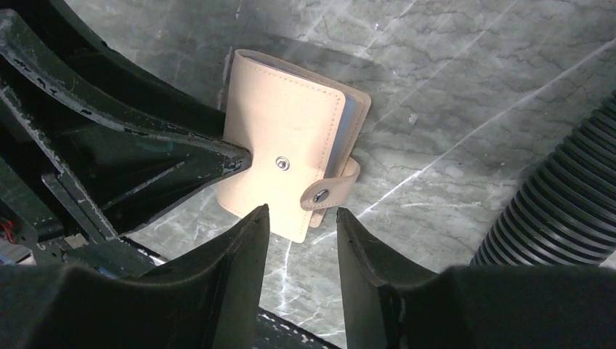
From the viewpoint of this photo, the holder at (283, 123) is seventeen centimetres away.
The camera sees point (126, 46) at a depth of twenty-one centimetres.
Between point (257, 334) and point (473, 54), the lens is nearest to point (473, 54).
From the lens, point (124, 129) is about thirteen centimetres away.
